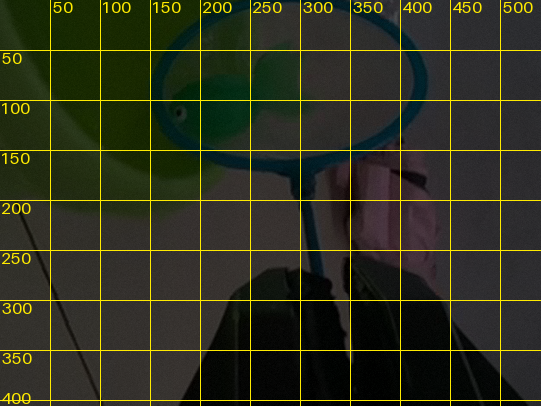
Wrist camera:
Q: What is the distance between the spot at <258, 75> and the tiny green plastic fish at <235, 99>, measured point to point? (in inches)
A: approx. 0.5 inches
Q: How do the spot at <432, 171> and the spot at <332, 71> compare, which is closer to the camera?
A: the spot at <332, 71>
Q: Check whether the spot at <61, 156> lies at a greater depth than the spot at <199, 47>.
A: no
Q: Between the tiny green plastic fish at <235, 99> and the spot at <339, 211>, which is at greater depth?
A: the spot at <339, 211>
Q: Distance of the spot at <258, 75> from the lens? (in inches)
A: approx. 7.3 inches
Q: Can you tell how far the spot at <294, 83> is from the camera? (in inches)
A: approx. 7.3 inches
